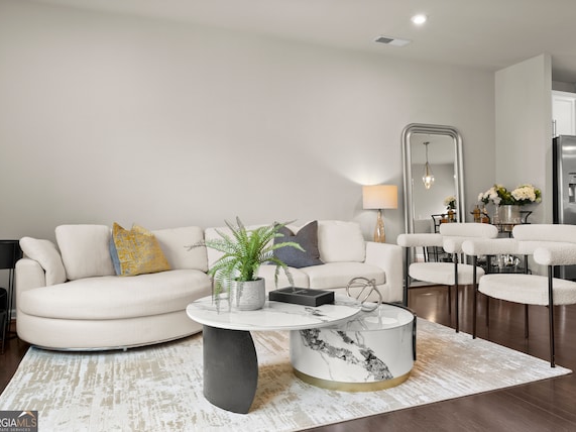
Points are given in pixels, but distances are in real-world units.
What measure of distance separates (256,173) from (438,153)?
8.13ft

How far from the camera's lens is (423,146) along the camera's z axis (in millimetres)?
5750

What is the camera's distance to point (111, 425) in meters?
2.02

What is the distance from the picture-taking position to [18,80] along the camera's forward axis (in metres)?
4.03

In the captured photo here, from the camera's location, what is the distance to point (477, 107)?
614cm

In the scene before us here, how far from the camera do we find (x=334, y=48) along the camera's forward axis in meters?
5.28

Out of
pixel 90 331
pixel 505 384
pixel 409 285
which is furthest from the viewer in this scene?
pixel 409 285

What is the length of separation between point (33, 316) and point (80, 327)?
36 cm

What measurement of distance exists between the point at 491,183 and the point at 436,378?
14.3 feet

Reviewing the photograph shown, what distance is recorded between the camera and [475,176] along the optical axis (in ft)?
20.1

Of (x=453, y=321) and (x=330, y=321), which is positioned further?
(x=453, y=321)

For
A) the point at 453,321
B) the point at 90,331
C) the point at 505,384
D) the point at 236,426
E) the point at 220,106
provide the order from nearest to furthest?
1. the point at 236,426
2. the point at 505,384
3. the point at 90,331
4. the point at 453,321
5. the point at 220,106

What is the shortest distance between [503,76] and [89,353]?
19.5 feet

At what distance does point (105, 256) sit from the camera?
3.66 metres

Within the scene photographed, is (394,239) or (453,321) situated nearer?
(453,321)

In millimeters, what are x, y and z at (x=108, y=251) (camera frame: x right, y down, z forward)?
(-1438, 287, 3704)

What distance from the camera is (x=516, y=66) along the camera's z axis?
5.95 meters

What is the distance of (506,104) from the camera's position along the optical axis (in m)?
6.11

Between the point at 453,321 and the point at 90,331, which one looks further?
the point at 453,321

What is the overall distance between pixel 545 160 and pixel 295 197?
3190 mm

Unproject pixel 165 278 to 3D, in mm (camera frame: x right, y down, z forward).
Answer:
(-892, 454, 3375)

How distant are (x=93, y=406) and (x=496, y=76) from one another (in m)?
6.20

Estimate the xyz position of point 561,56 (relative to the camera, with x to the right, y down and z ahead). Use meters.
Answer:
(3.39, -1.98, 5.63)
